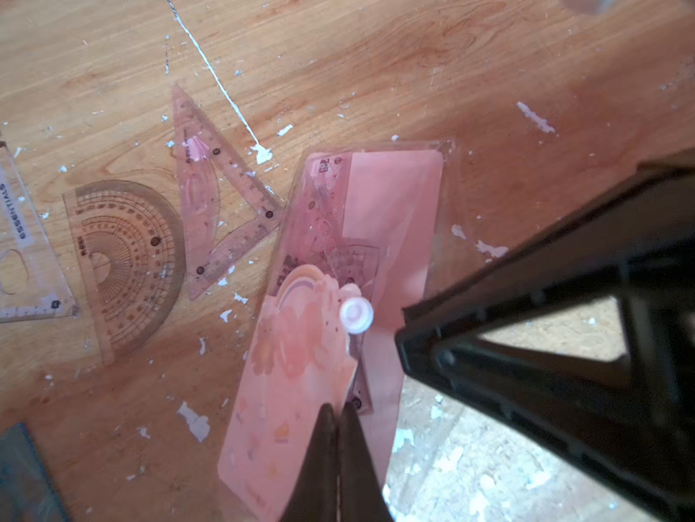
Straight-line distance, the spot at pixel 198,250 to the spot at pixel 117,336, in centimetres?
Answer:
about 5.8 centimetres
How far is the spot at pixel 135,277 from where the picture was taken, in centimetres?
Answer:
about 15.5 centimetres
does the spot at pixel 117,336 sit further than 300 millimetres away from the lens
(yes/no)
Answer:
no
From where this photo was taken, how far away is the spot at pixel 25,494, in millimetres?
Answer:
about 132 millimetres
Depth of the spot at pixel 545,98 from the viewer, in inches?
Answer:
about 7.6 inches
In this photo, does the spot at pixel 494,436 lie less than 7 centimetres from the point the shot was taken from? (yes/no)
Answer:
no
